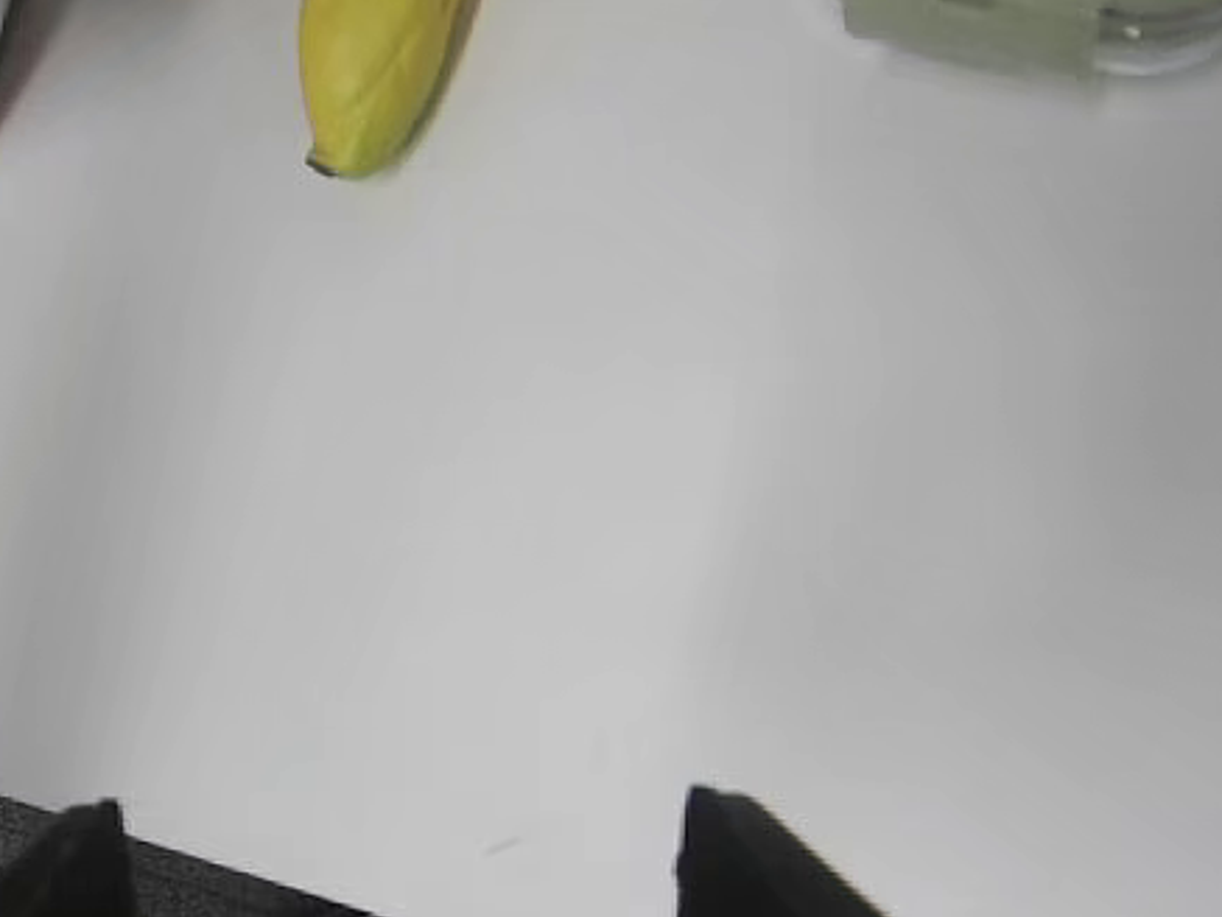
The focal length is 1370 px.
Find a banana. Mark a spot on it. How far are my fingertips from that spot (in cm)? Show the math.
Where the fingertips would meet: at (398, 893), depth: about 12.1 cm
Banana: at (378, 43), depth: about 32.6 cm
Ahead = object depth - fingertip depth = 32.6 - 12.1 = 20.5 cm
Right of the fingertips: about -0.7 cm
Down from the fingertips: about -15.9 cm
Straight-line distance = sqrt(ahead^2 + right^2 + down^2) = sqrt(20.5^2 + (-0.7)^2 + (-15.9)^2) = 26.0 cm
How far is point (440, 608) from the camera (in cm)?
33.5
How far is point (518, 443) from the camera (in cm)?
33.1
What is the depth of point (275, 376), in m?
0.362
